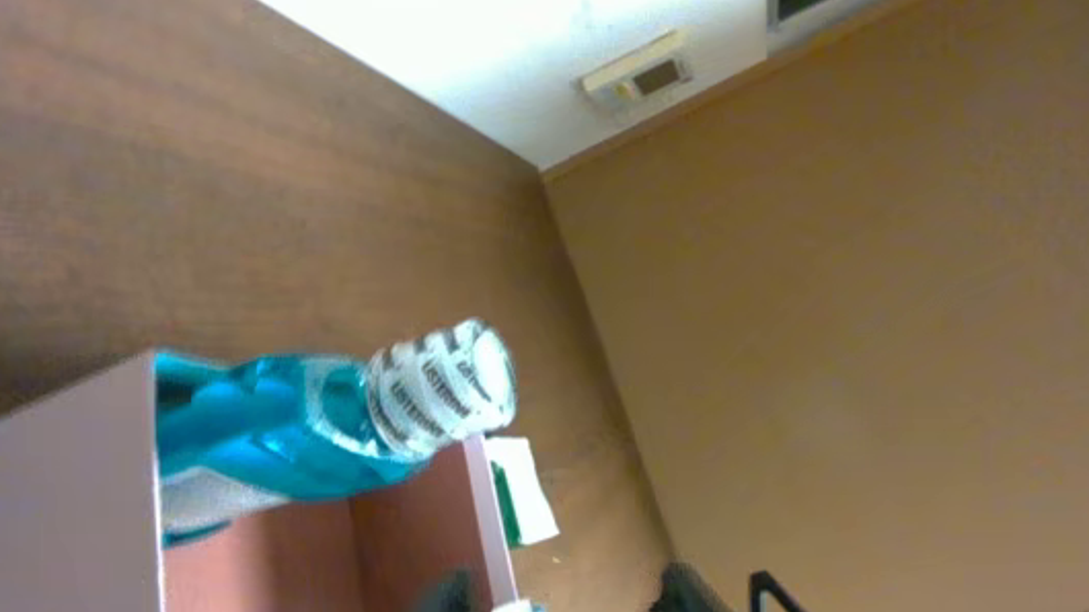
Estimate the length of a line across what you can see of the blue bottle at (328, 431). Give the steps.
True span: about 9.6 cm
Edge pixels: (158, 450), (513, 411)
Span in the image = sqrt((513 - 158)^2 + (450 - 411)^2) = 357 px
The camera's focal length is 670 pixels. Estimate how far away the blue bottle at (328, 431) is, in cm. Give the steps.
Depth = focal length * true span / span in the image = 670 * 9.6 / 357 = 18.0 cm
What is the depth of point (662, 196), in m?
1.001
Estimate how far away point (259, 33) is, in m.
0.458
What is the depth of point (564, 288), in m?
0.936
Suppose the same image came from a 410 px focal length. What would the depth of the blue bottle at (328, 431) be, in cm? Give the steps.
Depth = focal length * true span / span in the image = 410 * 9.6 / 357 = 11.0 cm
